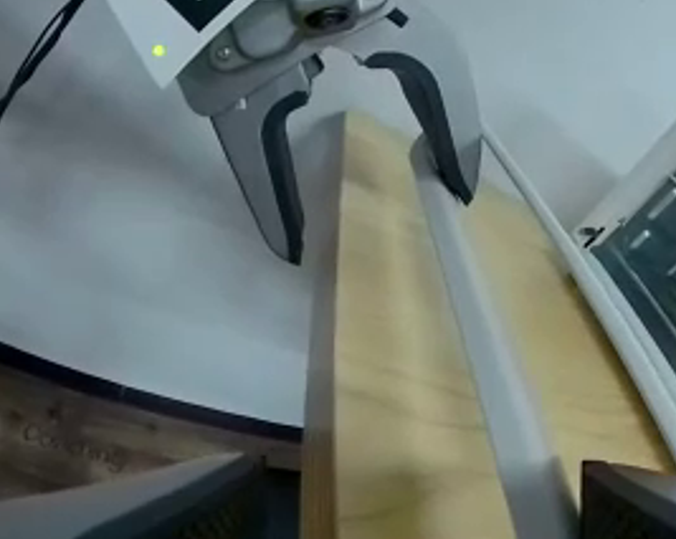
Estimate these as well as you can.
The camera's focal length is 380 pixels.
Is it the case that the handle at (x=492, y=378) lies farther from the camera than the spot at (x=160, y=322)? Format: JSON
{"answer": false}
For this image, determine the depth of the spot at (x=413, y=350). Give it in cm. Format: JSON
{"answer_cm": 17.4}
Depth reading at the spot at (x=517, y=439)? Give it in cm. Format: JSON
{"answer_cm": 8.7}
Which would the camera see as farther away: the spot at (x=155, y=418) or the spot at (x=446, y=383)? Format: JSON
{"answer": "spot at (x=155, y=418)"}
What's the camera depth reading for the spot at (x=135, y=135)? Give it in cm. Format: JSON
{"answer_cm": 42.8}
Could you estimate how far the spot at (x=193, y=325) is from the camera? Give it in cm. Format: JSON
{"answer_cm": 62.7}
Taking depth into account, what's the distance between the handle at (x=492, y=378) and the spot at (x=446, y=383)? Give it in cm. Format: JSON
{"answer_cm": 7.2}
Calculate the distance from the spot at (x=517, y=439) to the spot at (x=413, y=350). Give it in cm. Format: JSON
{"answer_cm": 8.8}
